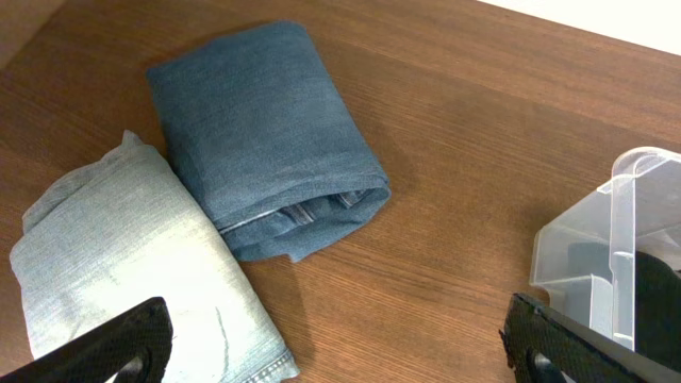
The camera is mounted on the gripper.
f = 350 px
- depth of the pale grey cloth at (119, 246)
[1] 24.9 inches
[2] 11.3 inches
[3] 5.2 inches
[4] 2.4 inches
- 2
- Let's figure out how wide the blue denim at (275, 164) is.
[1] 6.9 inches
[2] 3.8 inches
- 1
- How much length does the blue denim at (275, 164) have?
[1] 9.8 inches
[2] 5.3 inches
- 1
